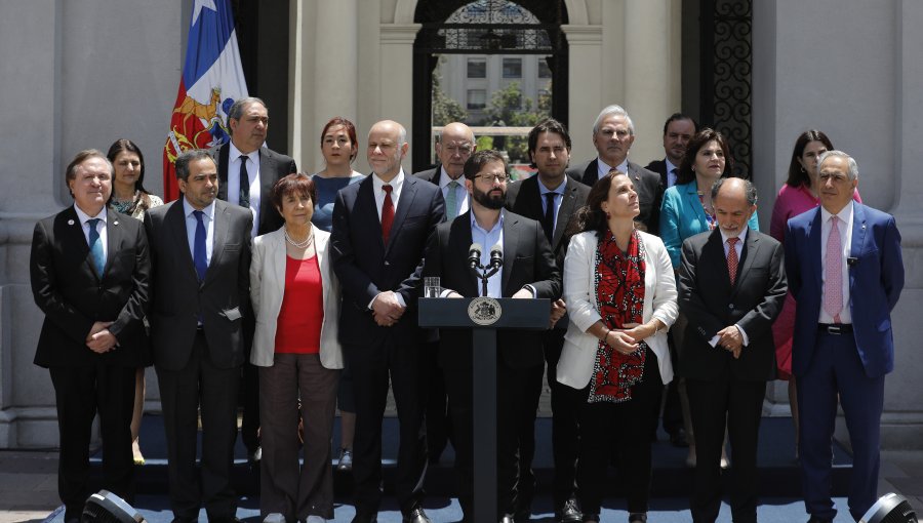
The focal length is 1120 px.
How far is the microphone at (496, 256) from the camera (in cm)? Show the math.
Opposite edges: (496, 245), (496, 268)
True span across the view: about 11.1 cm
Apparent span = 268 - 245 = 23 px
Distance = focal length * true span / apparent span = 1120 * 11.1 / 23 = 540.5 cm
